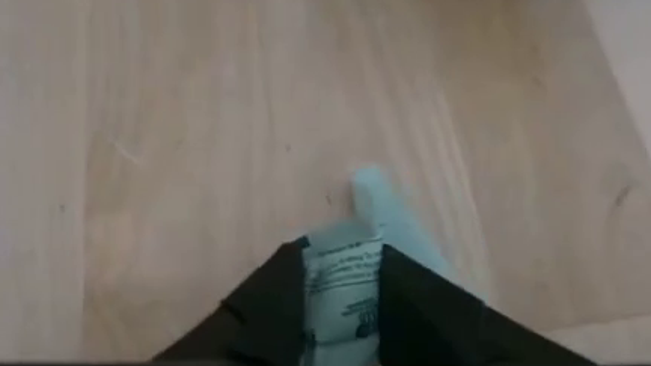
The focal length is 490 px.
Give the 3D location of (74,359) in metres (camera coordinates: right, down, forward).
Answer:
(-0.049, 0.034, 0.091)

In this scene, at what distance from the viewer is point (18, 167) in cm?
10.0

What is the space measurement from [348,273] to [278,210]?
21 mm

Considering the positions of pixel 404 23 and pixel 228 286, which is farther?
pixel 404 23

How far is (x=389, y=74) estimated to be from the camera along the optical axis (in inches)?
4.65

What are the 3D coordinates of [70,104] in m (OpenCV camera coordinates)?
(-0.058, -0.018, 0.106)

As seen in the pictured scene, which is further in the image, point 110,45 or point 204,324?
point 110,45

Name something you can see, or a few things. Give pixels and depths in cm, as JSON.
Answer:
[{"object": "pale packet", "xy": [345, 301], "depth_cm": 9.5}]

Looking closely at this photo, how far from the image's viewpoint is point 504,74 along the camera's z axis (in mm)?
122

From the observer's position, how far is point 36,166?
0.330 ft

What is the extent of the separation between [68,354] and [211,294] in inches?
1.17

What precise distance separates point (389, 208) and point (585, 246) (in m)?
0.044

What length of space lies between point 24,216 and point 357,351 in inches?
2.91

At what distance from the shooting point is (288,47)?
0.117 metres

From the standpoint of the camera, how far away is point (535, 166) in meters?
0.115

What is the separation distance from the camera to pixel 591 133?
0.119m

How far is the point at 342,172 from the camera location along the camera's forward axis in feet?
0.358

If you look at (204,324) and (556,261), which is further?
(556,261)
